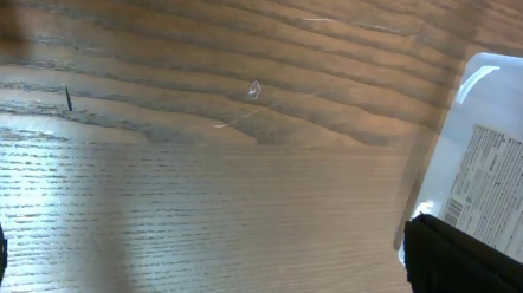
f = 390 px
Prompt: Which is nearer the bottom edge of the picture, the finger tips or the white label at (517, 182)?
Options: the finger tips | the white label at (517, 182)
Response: the finger tips

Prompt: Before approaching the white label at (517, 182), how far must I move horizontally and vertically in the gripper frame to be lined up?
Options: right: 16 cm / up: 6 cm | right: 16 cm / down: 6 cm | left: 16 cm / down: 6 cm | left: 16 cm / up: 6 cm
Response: right: 16 cm / down: 6 cm

